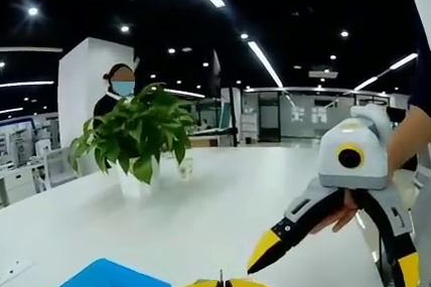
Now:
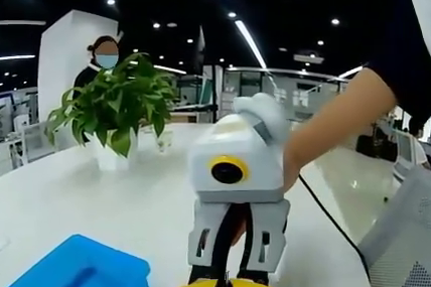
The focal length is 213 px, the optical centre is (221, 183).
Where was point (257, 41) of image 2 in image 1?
[271, 61]
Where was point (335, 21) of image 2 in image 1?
[344, 34]
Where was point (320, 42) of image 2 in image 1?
[333, 57]
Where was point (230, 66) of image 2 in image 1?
[247, 88]
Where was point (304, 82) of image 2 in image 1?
[321, 98]
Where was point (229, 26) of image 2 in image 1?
[242, 48]
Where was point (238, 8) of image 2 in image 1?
[249, 29]
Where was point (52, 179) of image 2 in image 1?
[77, 205]
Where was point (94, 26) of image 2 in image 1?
[110, 53]
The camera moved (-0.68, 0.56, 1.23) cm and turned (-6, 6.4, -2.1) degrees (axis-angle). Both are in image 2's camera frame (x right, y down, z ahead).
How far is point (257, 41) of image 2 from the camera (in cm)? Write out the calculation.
Match in image 1: (271, 61)
Lens distortion: too large to triangulate
Estimated depth ~ 429.6 cm
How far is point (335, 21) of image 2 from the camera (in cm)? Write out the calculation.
Match in image 1: (344, 34)
Lens distortion: too large to triangulate
Estimated depth ~ 278.3 cm
